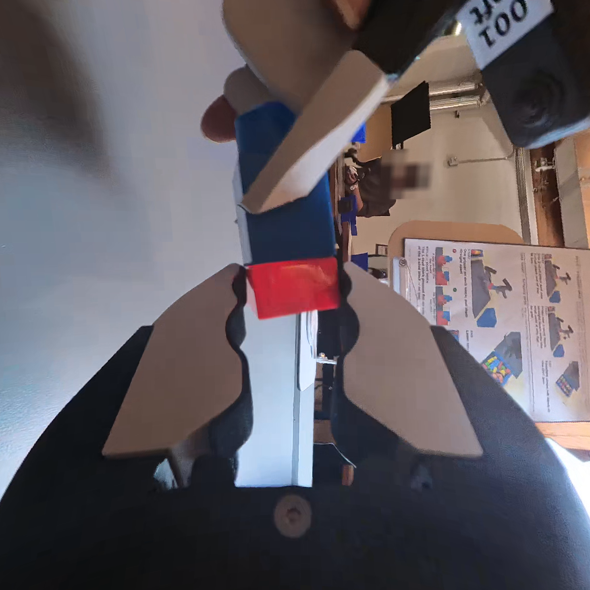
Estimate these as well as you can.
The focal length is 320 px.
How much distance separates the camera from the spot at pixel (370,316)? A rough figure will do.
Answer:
4 in
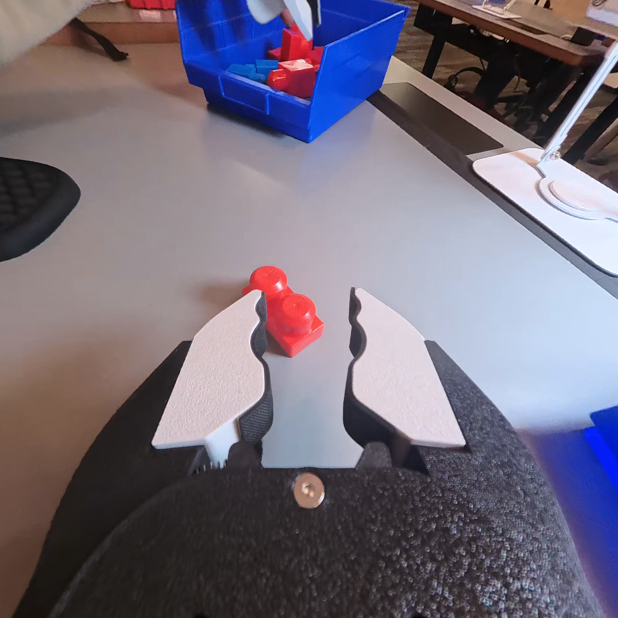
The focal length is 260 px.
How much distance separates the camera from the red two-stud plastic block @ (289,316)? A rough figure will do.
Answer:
7 in
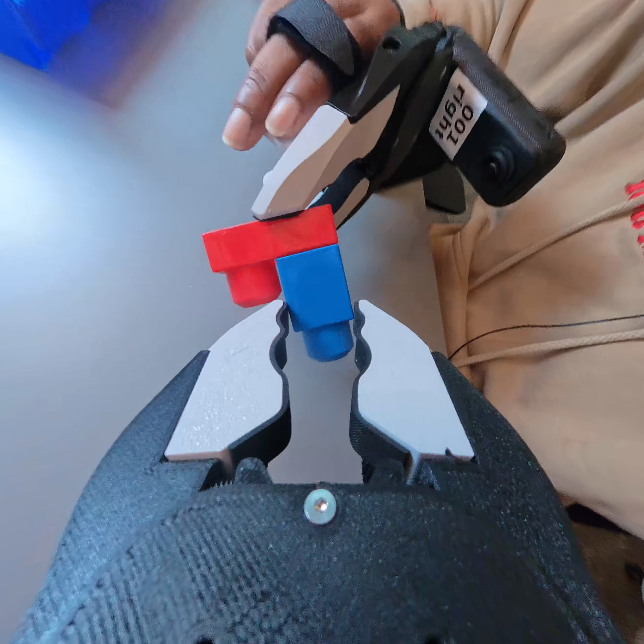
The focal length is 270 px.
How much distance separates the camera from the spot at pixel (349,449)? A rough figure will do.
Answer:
9 in
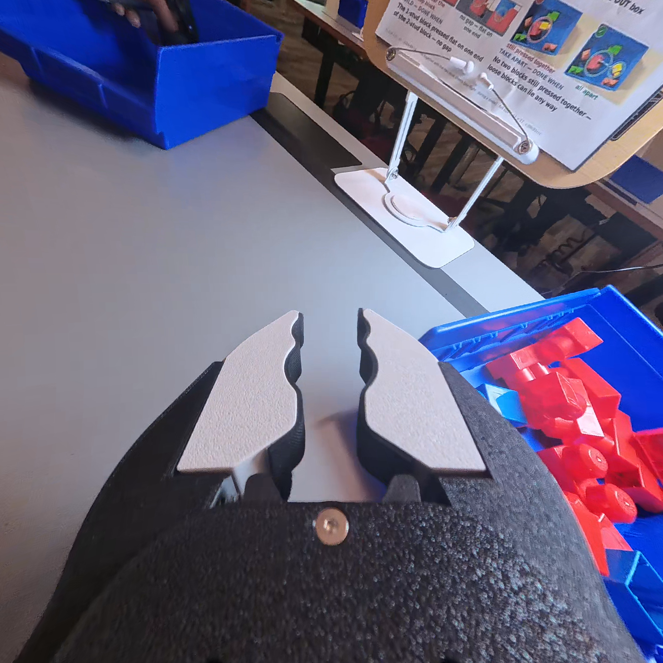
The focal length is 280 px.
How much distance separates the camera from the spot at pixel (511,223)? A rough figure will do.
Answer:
80 in
